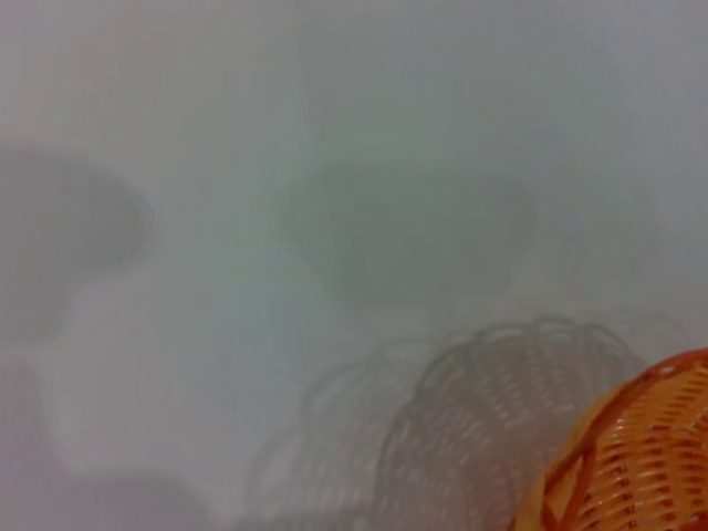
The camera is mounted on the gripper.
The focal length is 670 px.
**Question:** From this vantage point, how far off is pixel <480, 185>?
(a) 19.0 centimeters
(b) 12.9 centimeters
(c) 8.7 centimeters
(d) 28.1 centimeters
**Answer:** d

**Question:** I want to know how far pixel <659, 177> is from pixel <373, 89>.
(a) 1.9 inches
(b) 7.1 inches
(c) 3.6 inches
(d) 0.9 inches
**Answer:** b

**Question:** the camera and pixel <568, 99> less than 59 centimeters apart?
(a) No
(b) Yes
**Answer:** b

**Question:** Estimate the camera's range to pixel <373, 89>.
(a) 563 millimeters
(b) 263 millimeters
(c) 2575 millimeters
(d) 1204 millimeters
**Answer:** b

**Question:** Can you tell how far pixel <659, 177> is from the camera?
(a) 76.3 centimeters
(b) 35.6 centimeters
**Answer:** b

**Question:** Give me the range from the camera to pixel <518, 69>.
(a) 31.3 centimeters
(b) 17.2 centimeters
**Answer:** a

